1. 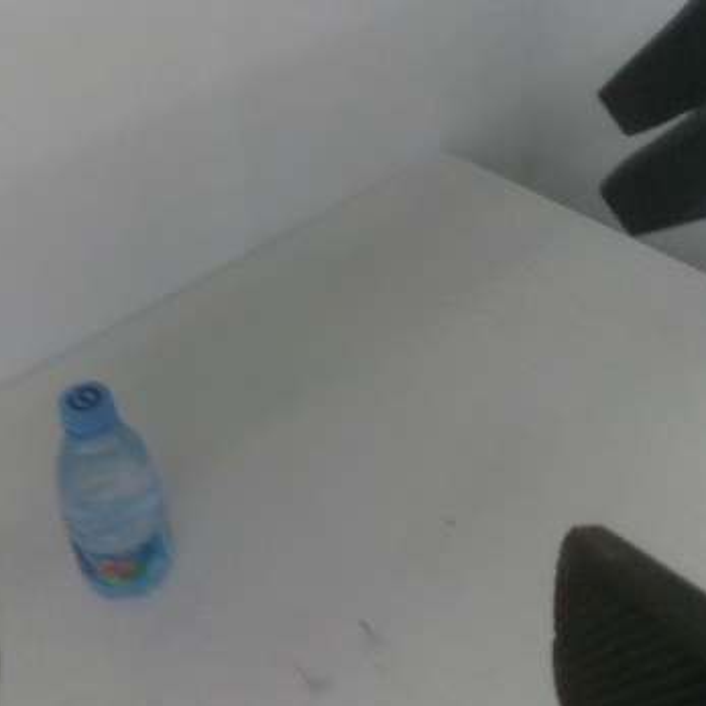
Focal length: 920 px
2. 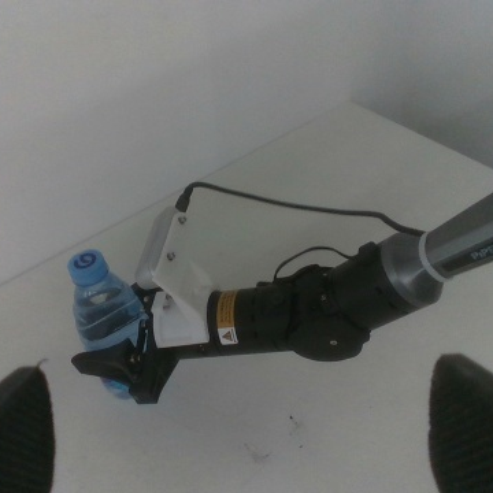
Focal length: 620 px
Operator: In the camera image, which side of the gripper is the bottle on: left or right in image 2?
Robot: left
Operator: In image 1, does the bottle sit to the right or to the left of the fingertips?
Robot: left
